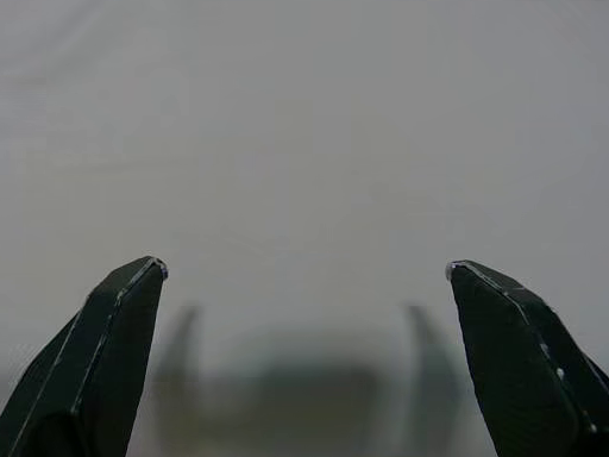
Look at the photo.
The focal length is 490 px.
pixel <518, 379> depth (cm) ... 8
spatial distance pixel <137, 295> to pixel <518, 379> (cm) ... 7
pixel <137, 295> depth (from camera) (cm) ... 9
